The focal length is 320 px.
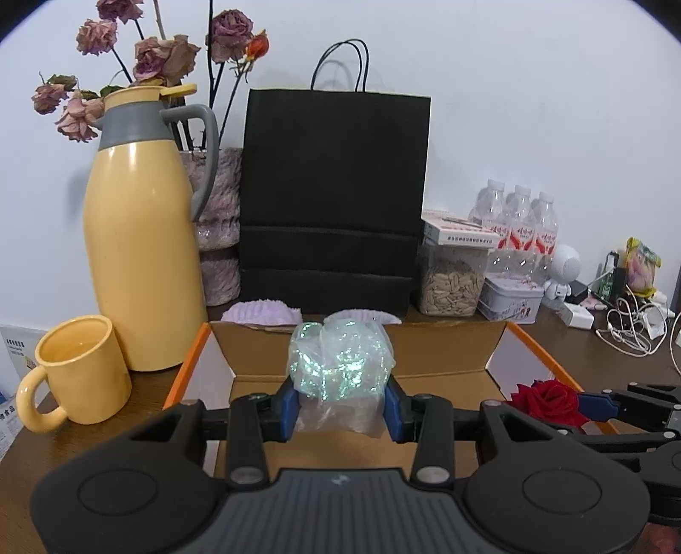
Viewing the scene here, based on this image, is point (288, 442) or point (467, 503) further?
point (288, 442)

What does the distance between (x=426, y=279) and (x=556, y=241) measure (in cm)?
36.5

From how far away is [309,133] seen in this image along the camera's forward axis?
14.75 inches

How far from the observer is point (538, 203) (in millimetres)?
502

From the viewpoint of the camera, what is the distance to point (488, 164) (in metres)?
0.492

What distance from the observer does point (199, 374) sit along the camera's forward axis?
23.8 cm

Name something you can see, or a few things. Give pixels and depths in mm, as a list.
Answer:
- yellow jug (141,239): 261 mm
- black paper bag (336,196): 410 mm
- open cardboard box (446,354): 333 mm
- seed jar (450,276): 454 mm

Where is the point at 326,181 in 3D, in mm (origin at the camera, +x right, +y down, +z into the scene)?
(-19, -169, 402)

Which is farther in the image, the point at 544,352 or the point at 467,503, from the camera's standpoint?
the point at 544,352

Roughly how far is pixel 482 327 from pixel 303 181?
0.955 feet

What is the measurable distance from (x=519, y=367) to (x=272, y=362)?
26.1 cm

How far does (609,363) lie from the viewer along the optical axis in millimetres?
368

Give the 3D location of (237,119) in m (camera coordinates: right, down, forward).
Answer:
(-0.174, -0.315, 0.442)

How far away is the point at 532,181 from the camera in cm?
50.2

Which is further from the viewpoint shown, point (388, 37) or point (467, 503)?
point (388, 37)

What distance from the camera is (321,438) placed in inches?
10.22

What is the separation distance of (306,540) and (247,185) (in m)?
0.430

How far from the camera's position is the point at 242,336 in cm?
29.5
